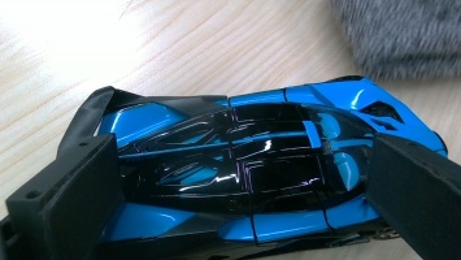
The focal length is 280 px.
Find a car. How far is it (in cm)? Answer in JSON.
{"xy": [244, 164], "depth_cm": 10.0}
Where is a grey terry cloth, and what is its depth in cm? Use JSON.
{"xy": [414, 35], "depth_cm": 13.6}
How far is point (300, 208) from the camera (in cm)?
9.7
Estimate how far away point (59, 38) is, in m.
0.184
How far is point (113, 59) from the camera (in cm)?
17.2
